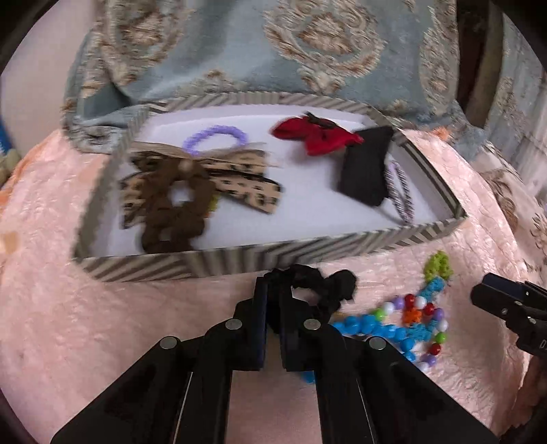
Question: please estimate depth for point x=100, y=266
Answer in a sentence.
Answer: From the viewpoint of this photo, point x=100, y=266 is 90 mm away.

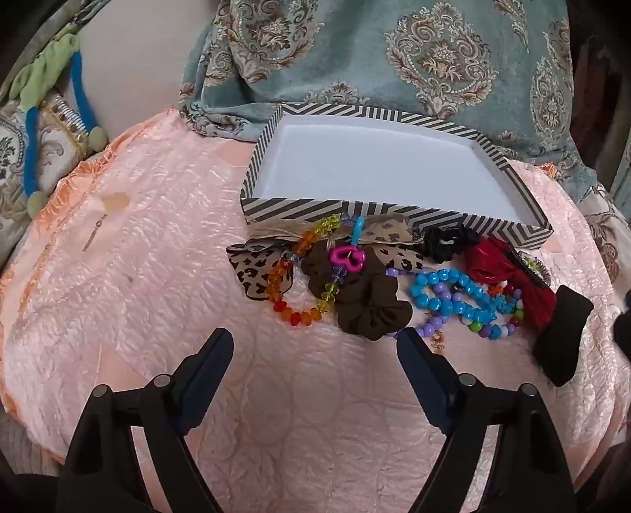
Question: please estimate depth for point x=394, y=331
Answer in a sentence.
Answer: From the viewpoint of this photo, point x=394, y=331 is 135 mm away.

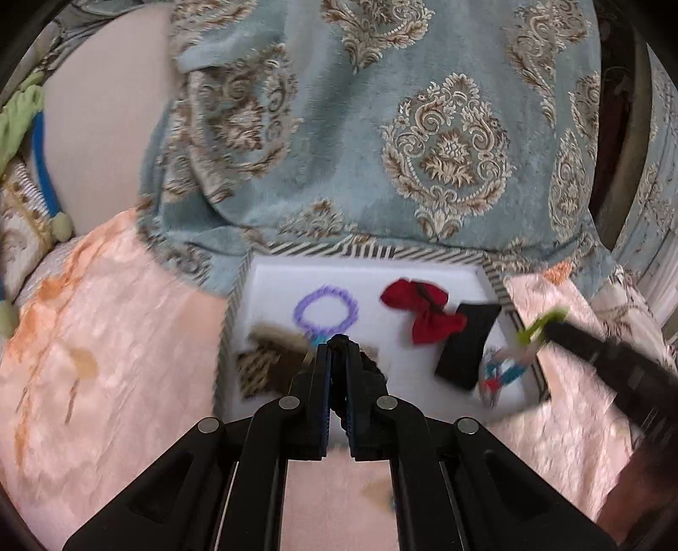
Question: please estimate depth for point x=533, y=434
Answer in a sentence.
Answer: From the viewpoint of this photo, point x=533, y=434 is 194 mm away.

